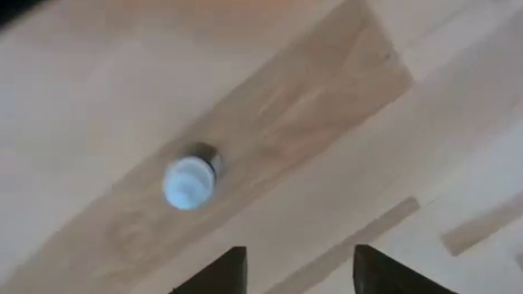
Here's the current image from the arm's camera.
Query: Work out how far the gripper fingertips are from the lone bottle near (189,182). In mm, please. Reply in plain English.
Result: Distance from the claw tips to the lone bottle near (189,182) is estimated at 55 millimetres.
